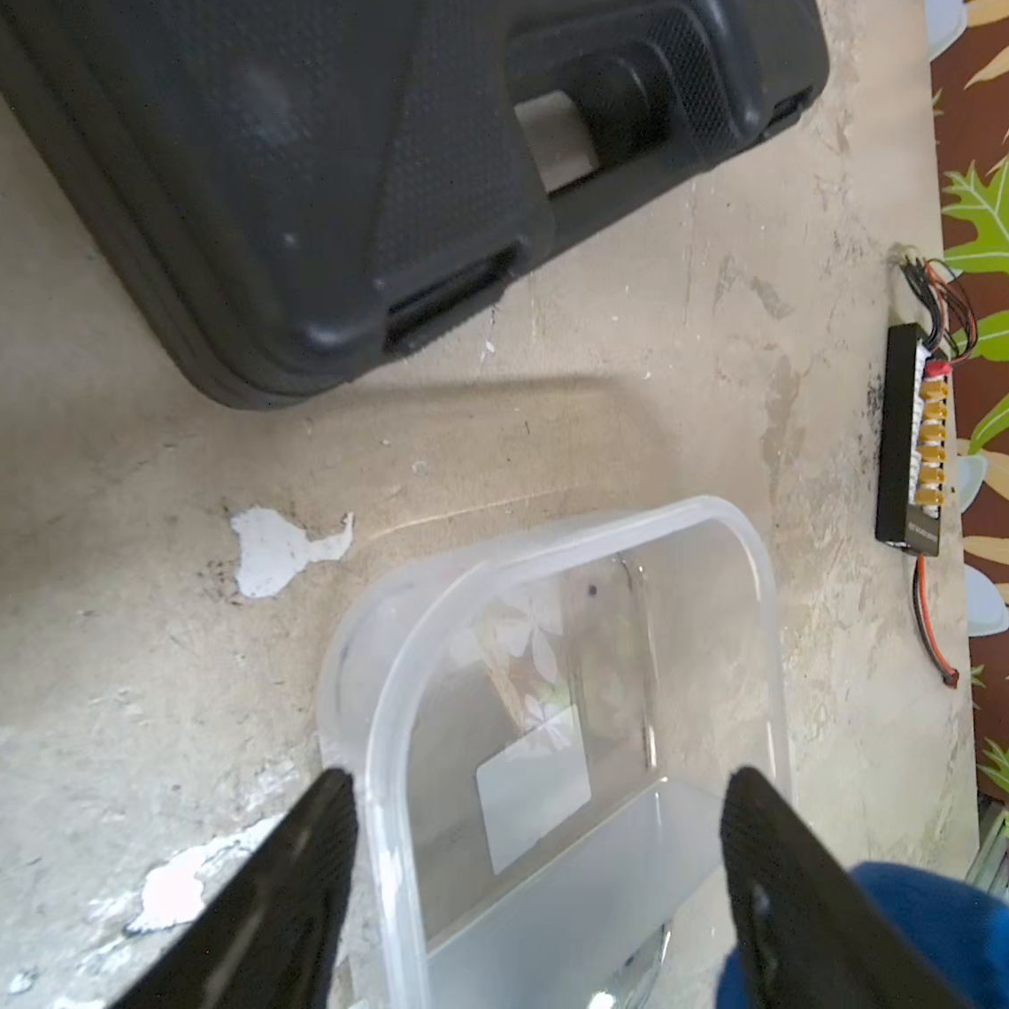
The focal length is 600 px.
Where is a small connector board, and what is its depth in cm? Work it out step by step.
Position in the image: (918, 395)
Edge pixels: (908, 551), (920, 327)
Span in the image = √((920 - 908)² + (551 - 327)²) = 224 px
Real span ≈ 14.3 cm
Depth = focal length × real span / span in the image = 600 × 14.3 / 224 = 38.3 cm
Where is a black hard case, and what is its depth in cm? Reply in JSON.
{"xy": [263, 103], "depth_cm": 8.9}
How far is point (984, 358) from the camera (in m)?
0.55
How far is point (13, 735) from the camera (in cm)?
11.7
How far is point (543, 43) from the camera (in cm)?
12.5
